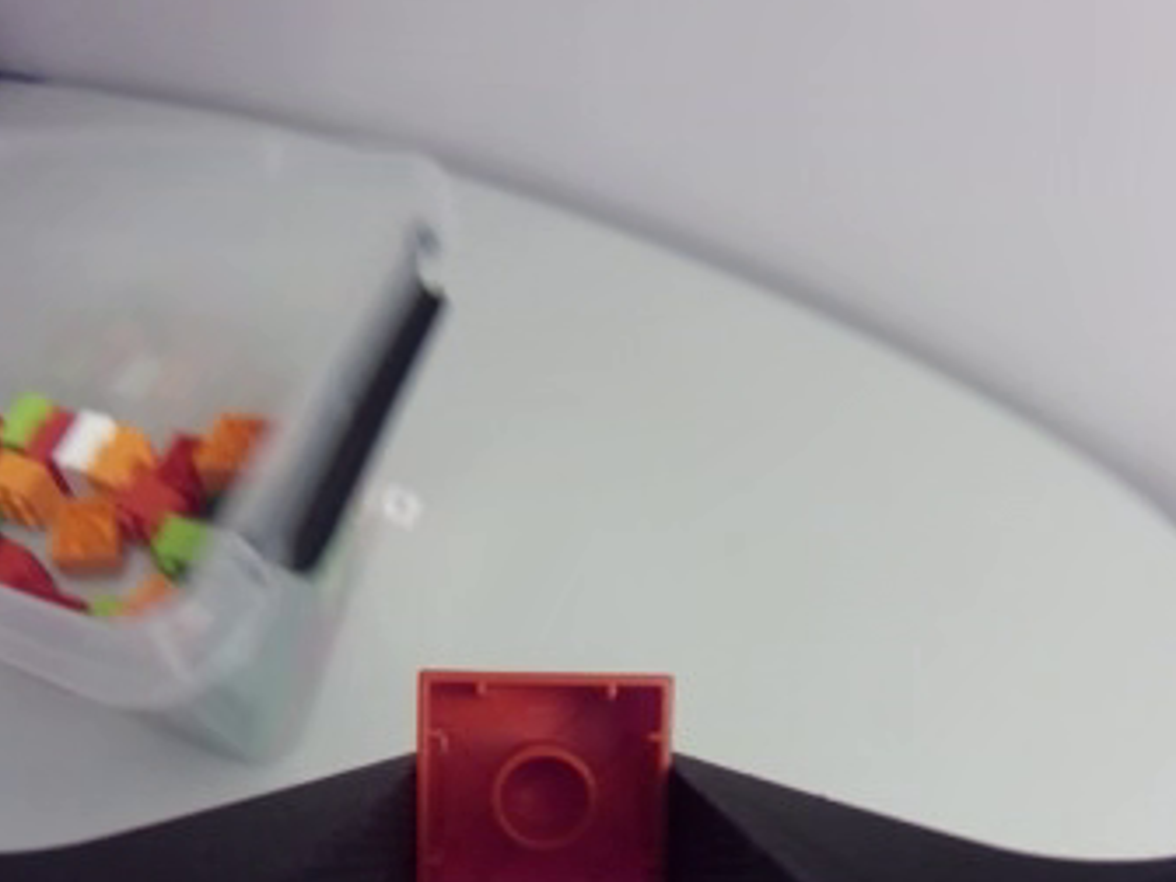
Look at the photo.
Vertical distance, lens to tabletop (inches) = 12.2
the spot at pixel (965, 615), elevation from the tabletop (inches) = 0.0
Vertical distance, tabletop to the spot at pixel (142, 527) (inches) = 1.2
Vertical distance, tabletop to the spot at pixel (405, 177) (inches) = 6.8
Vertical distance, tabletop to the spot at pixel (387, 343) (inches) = 6.3
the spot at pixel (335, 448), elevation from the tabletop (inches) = 6.3
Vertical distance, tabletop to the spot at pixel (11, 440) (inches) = 1.4
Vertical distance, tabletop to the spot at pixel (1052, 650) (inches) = 0.0
